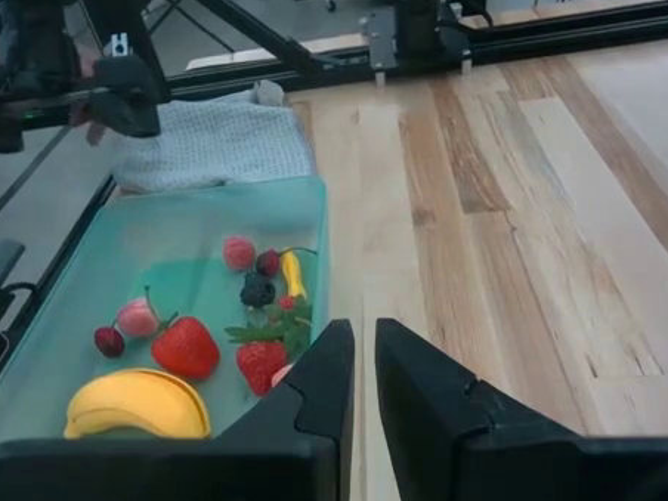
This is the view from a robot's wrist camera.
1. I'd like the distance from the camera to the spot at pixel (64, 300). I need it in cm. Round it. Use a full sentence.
The distance between the lens and the spot at pixel (64, 300) is 33 centimetres.
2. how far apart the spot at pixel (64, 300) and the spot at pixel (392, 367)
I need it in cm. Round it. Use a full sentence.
The distance separating the spot at pixel (64, 300) and the spot at pixel (392, 367) is roughly 32 centimetres.
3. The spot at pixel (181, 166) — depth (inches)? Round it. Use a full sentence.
Measured from the camera, the spot at pixel (181, 166) is 20 inches away.
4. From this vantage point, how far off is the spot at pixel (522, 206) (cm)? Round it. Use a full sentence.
The distance between the lens and the spot at pixel (522, 206) is 41 centimetres.
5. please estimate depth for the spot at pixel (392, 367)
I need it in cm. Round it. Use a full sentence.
The spot at pixel (392, 367) sits 9 centimetres from the camera.
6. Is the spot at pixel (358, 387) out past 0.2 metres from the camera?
Yes.
